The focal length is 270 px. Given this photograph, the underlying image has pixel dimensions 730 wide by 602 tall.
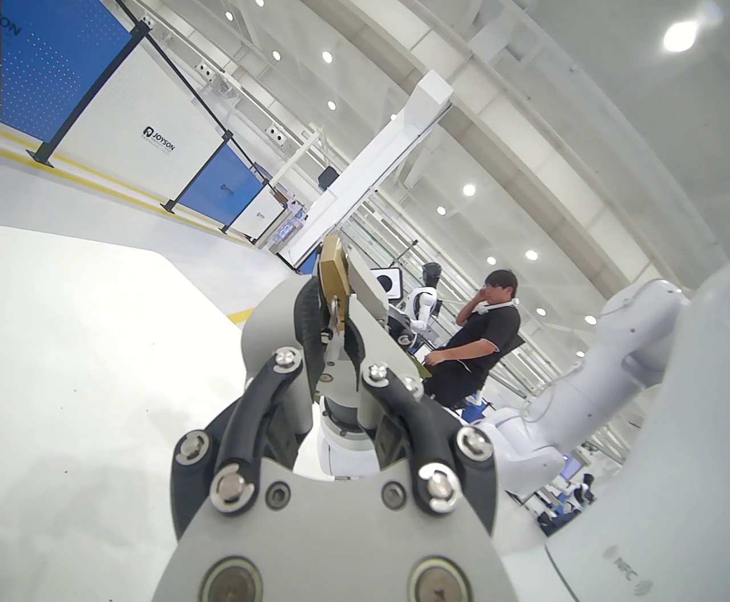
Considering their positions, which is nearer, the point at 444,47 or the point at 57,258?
the point at 57,258

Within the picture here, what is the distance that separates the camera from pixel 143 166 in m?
2.488

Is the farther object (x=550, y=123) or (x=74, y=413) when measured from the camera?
(x=550, y=123)

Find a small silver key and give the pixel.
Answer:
(333, 311)

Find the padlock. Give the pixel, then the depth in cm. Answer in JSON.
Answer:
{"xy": [330, 272], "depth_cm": 13.0}

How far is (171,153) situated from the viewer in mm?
2620

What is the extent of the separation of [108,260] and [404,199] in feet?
20.261

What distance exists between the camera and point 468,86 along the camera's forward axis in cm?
300.9

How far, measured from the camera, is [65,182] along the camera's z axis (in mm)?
1703

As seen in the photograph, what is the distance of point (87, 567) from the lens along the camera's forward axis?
15.8cm

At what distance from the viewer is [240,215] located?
14.626ft

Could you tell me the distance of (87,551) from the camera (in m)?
0.166

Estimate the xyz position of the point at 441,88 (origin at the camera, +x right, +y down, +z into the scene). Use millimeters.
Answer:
(1059, -2400, 2906)

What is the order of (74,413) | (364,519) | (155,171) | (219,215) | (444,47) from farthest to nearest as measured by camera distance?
(219,215) → (444,47) → (155,171) → (74,413) → (364,519)

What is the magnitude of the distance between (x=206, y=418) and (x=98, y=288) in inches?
9.73

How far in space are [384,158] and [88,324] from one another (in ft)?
13.826

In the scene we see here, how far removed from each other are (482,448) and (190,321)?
54.1cm

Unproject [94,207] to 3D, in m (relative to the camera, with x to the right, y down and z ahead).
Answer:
(-1.751, -0.675, 1.793)

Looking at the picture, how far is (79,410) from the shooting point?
238mm
